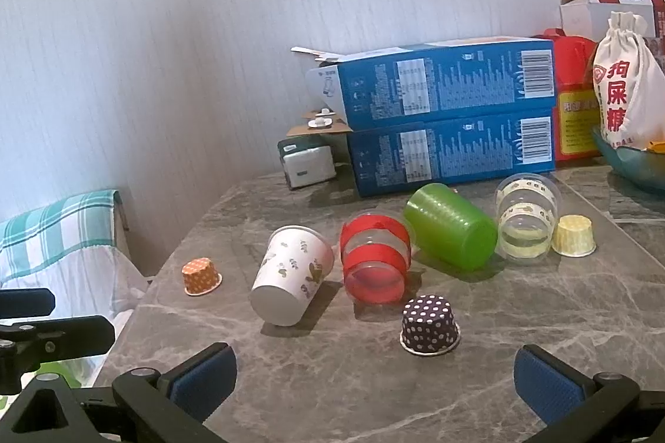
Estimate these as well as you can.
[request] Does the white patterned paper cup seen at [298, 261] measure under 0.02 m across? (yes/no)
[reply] No
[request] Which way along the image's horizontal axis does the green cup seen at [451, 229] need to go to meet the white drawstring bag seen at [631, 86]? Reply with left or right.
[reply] right
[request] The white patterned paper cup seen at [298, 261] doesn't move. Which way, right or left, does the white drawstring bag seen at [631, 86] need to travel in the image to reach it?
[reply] left
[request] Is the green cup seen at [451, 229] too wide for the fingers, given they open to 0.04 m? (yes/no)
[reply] Yes
